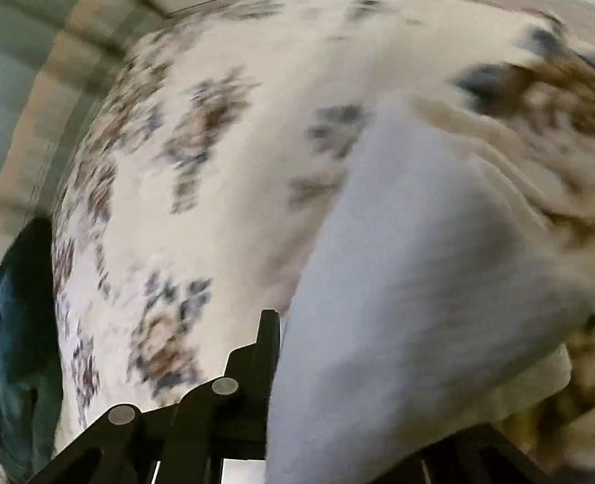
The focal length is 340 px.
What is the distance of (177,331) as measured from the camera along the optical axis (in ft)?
1.129

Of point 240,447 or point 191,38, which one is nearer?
point 240,447

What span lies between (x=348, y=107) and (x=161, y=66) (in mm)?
607

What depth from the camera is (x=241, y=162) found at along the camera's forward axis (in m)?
0.337

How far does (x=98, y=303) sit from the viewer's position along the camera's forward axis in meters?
0.526

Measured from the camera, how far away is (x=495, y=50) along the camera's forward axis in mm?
192

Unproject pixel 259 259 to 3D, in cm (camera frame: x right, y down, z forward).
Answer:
(-3.3, 1.5, 29.1)

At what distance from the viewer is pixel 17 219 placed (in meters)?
1.131

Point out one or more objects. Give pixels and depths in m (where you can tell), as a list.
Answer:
- blanket [209, 147]: 0.391 m
- pants [411, 256]

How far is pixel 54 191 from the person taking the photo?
1.184 meters

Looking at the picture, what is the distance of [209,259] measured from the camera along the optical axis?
333mm

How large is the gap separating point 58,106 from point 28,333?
0.900 meters

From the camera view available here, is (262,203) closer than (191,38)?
Yes

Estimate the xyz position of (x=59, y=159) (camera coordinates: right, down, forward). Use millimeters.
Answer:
(-1022, -346, 1149)

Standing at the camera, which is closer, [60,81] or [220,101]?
[220,101]

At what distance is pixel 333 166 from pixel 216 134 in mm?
190

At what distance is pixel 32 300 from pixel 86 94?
2.737 ft

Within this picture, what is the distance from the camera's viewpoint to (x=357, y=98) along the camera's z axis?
272 mm
